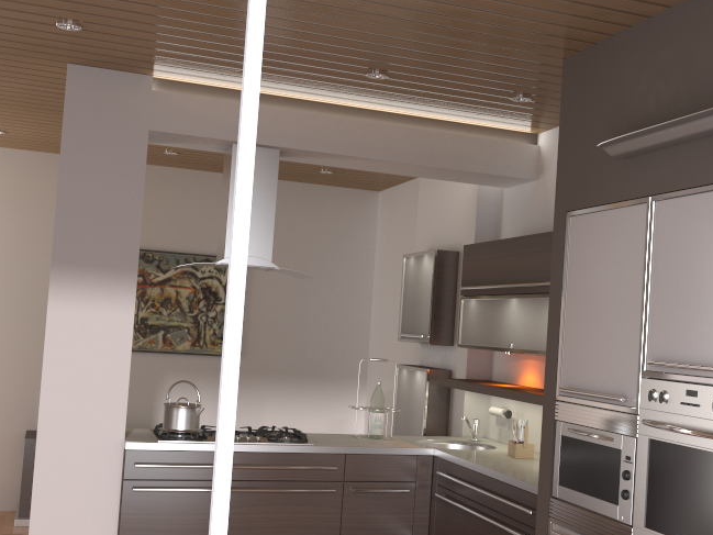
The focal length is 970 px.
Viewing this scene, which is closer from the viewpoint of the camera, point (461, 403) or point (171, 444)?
point (171, 444)

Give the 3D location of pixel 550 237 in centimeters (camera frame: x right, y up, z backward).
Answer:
(93, 14, -464)

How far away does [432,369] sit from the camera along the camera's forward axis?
6053mm

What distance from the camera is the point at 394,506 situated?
5104 mm

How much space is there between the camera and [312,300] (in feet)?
26.7

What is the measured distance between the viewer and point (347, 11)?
3.68 metres

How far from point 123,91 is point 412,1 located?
6.28 feet

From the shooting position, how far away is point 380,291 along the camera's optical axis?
318 inches

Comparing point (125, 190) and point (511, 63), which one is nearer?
point (511, 63)

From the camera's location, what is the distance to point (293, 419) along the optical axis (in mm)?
8044

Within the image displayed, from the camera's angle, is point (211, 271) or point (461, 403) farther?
point (211, 271)

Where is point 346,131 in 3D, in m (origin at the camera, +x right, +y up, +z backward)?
(-0.05, 0.72, -5.20)

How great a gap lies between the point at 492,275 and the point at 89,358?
2111mm

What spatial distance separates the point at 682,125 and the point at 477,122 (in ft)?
7.78

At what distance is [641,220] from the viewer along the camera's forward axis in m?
3.41

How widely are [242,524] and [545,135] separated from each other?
267cm

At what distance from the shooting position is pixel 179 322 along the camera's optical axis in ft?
25.6

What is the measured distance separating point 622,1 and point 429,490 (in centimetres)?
285

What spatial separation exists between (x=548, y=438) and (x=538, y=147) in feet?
7.04

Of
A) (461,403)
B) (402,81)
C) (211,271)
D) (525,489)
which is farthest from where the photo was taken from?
(211,271)

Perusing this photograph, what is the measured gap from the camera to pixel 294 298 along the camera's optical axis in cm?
809

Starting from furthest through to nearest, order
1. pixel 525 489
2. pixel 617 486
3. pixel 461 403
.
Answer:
pixel 461 403 > pixel 525 489 > pixel 617 486

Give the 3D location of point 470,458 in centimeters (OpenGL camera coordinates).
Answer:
(57, -96, -485)
